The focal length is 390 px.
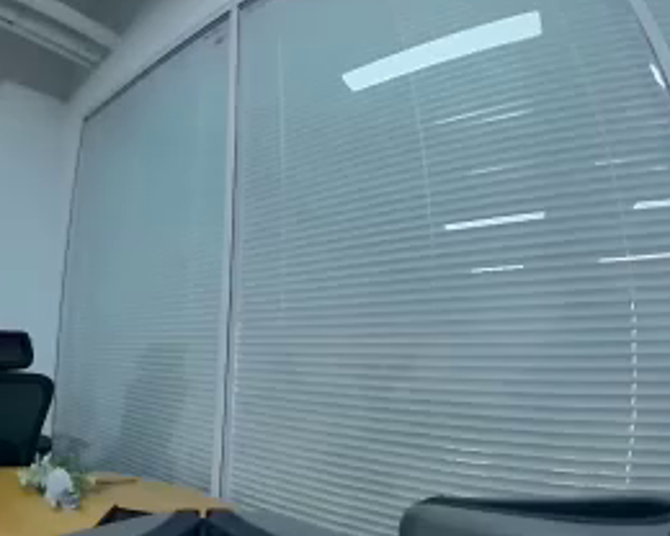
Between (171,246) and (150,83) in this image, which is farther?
(150,83)

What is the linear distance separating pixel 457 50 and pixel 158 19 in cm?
151.3

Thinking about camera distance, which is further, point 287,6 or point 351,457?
point 287,6

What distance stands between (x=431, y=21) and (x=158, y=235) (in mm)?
1089

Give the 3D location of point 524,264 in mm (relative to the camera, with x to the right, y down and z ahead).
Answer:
(371, -13, 782)

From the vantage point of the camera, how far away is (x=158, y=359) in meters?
1.184

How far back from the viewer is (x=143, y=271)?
1324mm

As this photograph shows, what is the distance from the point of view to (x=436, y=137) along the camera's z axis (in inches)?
36.27

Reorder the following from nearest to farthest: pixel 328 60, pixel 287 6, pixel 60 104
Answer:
pixel 328 60
pixel 287 6
pixel 60 104

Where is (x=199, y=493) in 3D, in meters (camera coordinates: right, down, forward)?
(-0.328, 0.596, 0.870)

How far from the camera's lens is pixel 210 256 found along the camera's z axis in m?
1.172

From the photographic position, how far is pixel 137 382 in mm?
1210

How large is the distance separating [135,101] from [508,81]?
1.546 m

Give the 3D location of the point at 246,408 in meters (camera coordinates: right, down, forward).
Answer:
(-0.227, 0.380, 0.987)

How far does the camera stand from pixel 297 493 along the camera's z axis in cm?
86.0

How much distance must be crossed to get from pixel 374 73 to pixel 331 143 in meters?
0.221

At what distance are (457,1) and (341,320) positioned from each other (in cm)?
87.1

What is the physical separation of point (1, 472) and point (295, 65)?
4.905ft

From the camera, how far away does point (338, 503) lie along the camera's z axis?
811mm

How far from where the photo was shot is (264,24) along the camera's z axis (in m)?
1.297

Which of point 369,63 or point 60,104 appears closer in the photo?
point 369,63

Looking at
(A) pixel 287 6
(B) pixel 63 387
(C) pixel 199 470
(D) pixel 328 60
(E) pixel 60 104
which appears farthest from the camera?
(E) pixel 60 104

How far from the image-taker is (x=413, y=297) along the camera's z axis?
0.865 meters
